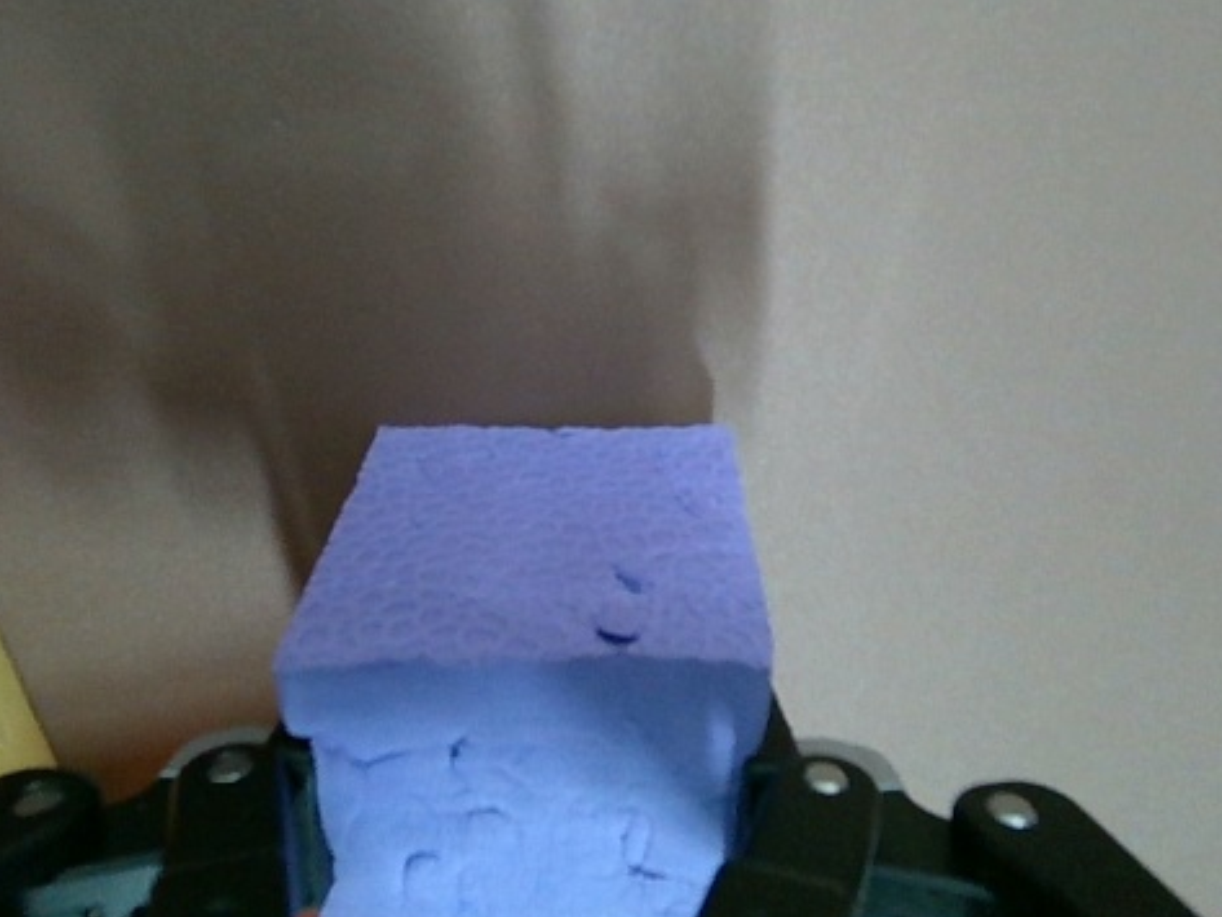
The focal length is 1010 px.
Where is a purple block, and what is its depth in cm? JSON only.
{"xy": [541, 561], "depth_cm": 12.7}
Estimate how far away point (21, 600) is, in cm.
16.8
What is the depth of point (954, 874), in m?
0.105
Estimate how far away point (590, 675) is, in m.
0.111
